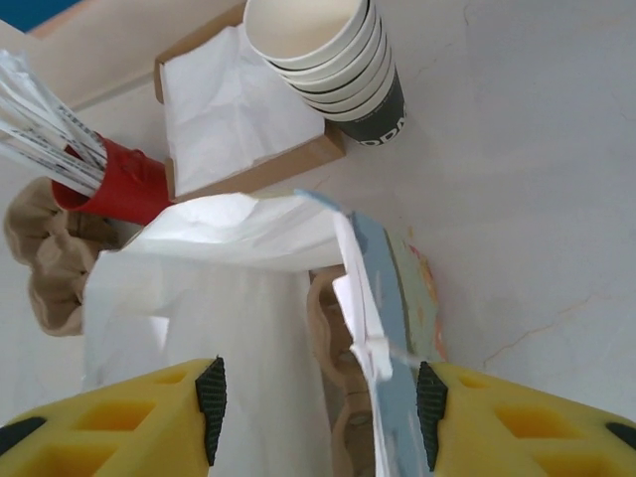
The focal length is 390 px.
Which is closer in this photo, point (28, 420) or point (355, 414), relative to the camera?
point (28, 420)

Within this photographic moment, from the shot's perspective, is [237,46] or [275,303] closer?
[275,303]

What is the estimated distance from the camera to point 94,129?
0.636 meters

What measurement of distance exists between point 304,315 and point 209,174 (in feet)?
0.644

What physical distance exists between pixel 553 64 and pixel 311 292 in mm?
310

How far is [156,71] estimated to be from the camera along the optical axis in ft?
1.669

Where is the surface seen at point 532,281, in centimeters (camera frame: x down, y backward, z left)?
(3.8, -33.8, -18.8)

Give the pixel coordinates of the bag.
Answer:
(268,343)

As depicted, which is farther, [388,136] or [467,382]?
[388,136]

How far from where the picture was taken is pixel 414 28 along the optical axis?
1.390 feet

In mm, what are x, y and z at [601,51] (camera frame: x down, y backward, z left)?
(-167, -345, -254)

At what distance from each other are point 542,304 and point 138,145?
0.561 metres

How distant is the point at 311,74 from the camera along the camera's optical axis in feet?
0.876

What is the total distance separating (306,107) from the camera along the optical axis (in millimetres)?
412

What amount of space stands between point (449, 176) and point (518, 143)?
0.067m

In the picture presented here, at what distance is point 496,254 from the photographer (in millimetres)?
353

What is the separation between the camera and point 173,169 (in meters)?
0.476

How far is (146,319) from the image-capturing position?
21.6 centimetres
